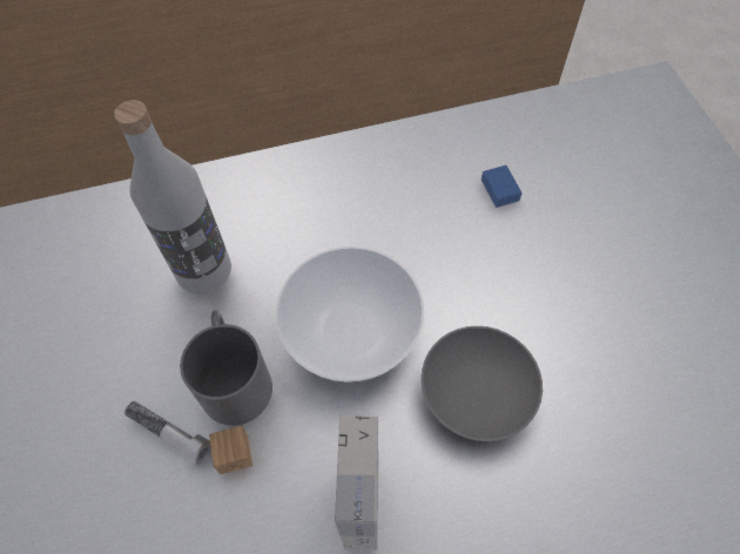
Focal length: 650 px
A straight line from the block at 230,450 to the bolt at 169,433 would be 7.8 centimeters long.
The straight-line distance between the bowl at 349,313 and the bottle at 173,205 is 26.4 centimeters.
The distance from the camera to the bolt at 169,433 is 74.6 centimeters.
Measured from the camera, the closer of the bowl at 349,313 and the bottle at 173,205 is the bottle.
Of the pair the block at 230,450 and the spot at pixel 129,236, the one farther out is the spot at pixel 129,236.
The estimated depth of the spot at pixel 116,168 from the camera is 131.8 centimeters.
